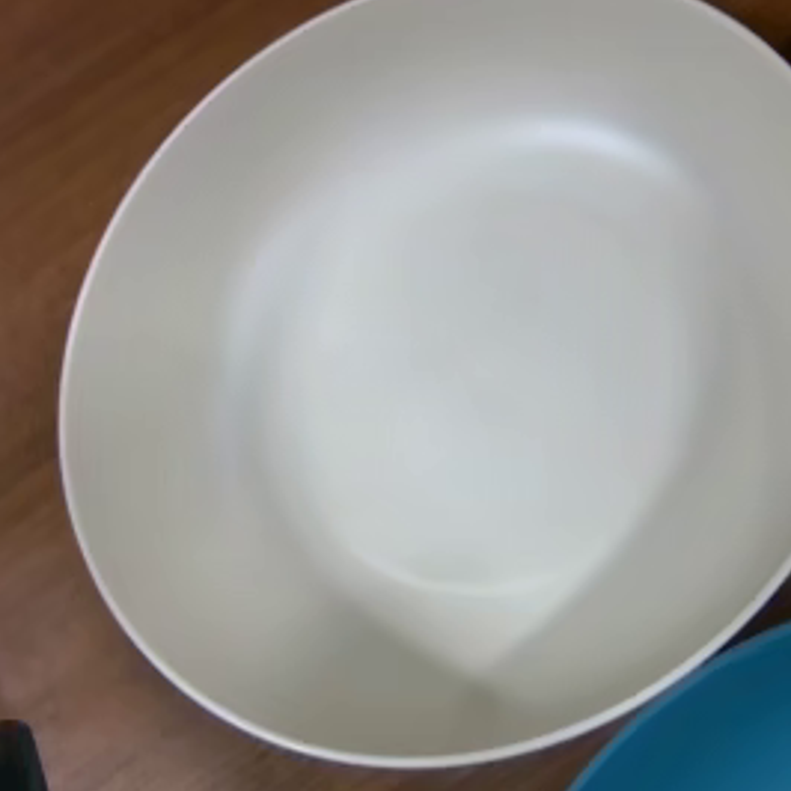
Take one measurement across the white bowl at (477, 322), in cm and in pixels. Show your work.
Actual span ≈ 20.2 cm
Opposite edges: (163, 672), (777, 58)
Apparent span = √((777 − 163)² + (672 − 58)²) = 868 px
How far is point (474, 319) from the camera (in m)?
0.277
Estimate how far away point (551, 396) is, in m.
0.264
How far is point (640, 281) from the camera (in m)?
0.268
